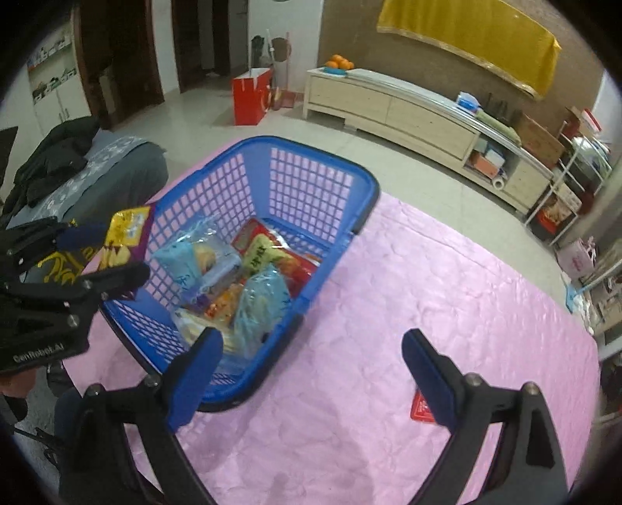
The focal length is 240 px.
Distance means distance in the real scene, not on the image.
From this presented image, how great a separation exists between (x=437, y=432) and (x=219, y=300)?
293 mm

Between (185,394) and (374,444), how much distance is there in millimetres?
221

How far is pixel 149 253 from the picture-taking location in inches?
7.66

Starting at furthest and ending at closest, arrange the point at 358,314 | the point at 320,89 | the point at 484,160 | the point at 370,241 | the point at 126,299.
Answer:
the point at 320,89 > the point at 484,160 > the point at 370,241 > the point at 358,314 > the point at 126,299

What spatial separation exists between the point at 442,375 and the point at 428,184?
1.288m

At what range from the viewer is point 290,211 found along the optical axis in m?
0.319

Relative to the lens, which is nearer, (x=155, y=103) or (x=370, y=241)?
(x=370, y=241)

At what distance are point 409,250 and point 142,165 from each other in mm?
682

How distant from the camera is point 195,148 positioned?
117.9 cm

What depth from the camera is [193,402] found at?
7.0 cm

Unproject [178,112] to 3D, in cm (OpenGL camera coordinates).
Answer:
(-118.1, 133.5, -154.2)

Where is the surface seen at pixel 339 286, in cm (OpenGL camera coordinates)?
(3.5, -2.9, -29.4)

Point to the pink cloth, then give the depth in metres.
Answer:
[447,291], 0.300 metres

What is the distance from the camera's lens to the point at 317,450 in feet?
0.616

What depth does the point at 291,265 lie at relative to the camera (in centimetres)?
24.5

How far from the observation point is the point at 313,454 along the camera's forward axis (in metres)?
0.185

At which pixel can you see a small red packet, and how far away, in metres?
[420, 410], 0.210 metres

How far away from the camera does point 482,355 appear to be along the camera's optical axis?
0.249 metres
